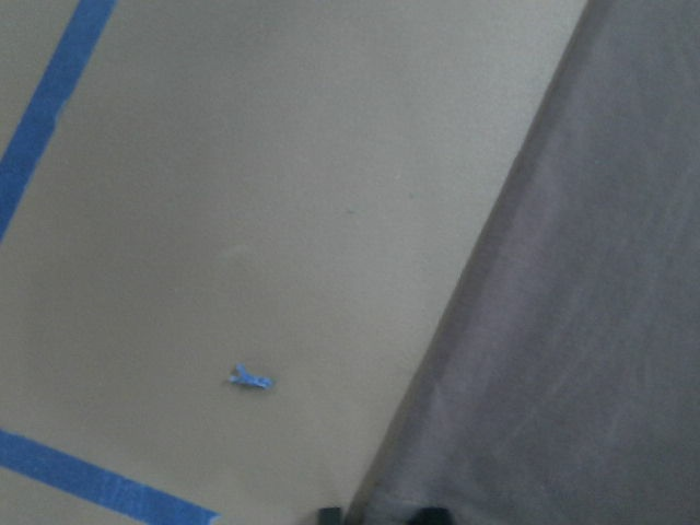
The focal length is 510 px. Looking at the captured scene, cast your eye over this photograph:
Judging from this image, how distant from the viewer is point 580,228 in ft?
0.53

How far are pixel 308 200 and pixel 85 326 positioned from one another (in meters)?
0.07

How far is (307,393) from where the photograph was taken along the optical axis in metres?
0.15

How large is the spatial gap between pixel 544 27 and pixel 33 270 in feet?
0.57

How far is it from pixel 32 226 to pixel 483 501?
157 mm

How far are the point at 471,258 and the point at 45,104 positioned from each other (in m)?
0.14

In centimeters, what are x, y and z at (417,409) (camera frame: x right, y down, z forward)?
(2.0, 4.4, 15.4)

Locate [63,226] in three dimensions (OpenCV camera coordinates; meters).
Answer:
(-0.085, -0.011, 0.150)

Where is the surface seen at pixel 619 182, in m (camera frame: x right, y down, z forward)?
(0.086, -0.027, 0.162)

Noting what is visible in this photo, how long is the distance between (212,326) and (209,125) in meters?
0.06

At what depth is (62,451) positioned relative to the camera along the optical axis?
147mm

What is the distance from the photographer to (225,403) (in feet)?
0.49

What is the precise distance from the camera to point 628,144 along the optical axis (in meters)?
0.16

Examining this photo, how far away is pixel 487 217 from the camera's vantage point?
15.9 centimetres

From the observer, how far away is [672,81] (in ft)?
0.54

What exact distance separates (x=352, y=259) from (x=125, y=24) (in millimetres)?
99

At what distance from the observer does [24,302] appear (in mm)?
148

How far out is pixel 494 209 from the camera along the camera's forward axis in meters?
0.16
